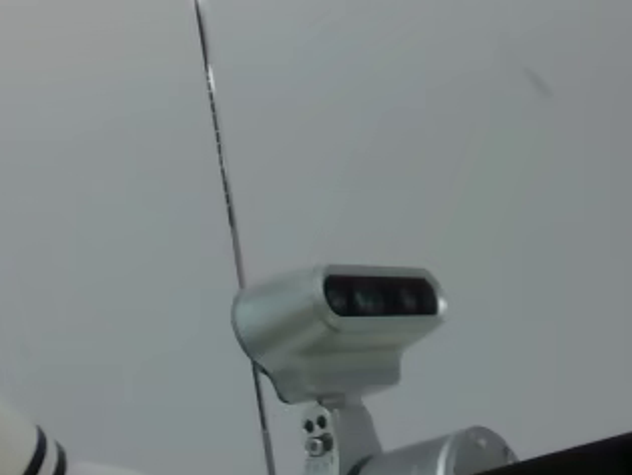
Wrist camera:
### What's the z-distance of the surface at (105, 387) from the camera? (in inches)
approximately 32.0 in

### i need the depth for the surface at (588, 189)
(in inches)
approximately 34.8 in

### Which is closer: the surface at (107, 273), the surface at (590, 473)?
the surface at (590, 473)

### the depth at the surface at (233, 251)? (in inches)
approximately 33.0 in

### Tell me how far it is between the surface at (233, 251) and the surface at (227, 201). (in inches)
approximately 1.4 in

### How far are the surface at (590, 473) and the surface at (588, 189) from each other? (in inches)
approximately 19.4 in

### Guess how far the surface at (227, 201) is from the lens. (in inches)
approximately 33.2 in

